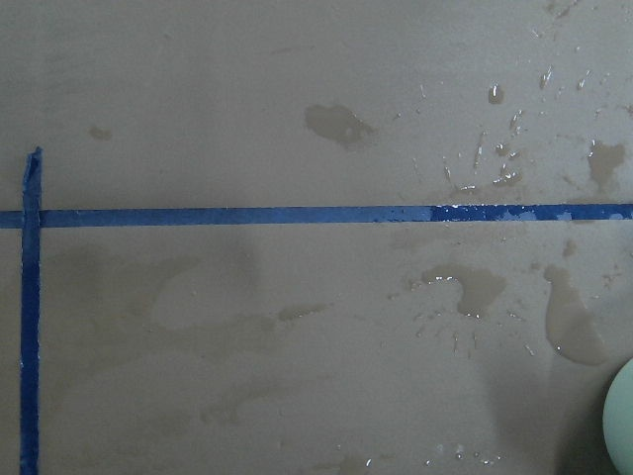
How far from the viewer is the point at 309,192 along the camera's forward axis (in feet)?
0.918

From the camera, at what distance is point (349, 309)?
10.94 inches

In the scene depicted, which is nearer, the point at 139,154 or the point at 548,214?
the point at 139,154

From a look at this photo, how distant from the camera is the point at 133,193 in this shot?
0.269 meters

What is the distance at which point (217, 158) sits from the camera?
27.5 cm

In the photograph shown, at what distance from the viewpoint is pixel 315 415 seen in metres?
0.272

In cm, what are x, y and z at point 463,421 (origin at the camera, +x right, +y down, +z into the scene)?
(8.9, 11.0, 28.1)

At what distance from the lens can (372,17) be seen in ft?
0.956

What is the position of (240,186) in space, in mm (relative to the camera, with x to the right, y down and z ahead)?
(-46, -32, 276)

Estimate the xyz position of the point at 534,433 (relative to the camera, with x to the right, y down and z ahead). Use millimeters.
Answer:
(135, 120, 285)

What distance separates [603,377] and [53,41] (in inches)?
15.58

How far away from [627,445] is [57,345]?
32.7 centimetres

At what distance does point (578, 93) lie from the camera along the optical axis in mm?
303

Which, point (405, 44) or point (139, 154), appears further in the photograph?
point (405, 44)

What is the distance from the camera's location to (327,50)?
0.287 m

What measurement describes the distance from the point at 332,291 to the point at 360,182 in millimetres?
69

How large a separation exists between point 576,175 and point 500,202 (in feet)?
0.181

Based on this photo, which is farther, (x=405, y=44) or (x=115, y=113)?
(x=405, y=44)

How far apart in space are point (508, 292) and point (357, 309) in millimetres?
97

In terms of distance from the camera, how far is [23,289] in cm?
25.9

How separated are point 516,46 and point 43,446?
0.376 m
